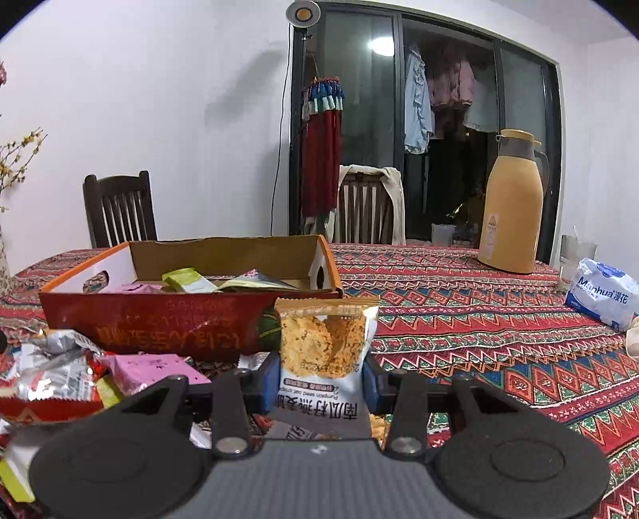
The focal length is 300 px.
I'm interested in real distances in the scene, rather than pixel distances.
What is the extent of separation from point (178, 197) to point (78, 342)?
1510 mm

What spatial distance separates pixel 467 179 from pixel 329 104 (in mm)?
2787

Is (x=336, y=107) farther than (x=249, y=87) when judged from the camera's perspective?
No

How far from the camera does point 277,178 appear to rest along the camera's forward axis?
1.84m

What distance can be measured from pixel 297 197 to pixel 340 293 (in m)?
1.68

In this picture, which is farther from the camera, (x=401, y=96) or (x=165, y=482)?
(x=401, y=96)

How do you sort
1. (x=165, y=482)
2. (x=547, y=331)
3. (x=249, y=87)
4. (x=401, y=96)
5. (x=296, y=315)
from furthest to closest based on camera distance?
(x=401, y=96) → (x=249, y=87) → (x=547, y=331) → (x=296, y=315) → (x=165, y=482)

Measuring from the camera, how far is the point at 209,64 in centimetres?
148.2

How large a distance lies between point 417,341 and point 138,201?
1220 millimetres

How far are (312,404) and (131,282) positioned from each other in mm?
440

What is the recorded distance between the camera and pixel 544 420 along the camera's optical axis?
52 millimetres

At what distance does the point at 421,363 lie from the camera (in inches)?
10.14

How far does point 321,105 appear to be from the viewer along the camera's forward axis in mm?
1316

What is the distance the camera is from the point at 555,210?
1964mm

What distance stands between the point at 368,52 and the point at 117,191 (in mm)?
1912

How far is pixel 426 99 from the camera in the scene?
215.3 cm

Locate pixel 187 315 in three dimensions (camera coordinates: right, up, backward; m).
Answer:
(-0.109, -0.022, -0.228)

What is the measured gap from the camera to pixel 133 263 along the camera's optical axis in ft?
1.41

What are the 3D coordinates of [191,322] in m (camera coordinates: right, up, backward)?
(-0.107, -0.028, -0.231)

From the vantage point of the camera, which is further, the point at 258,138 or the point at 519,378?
the point at 258,138

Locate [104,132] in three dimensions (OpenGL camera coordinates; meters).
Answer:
(-0.788, 0.569, -0.756)

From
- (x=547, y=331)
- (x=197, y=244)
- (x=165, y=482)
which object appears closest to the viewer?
(x=165, y=482)

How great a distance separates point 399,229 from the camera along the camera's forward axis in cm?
163.5
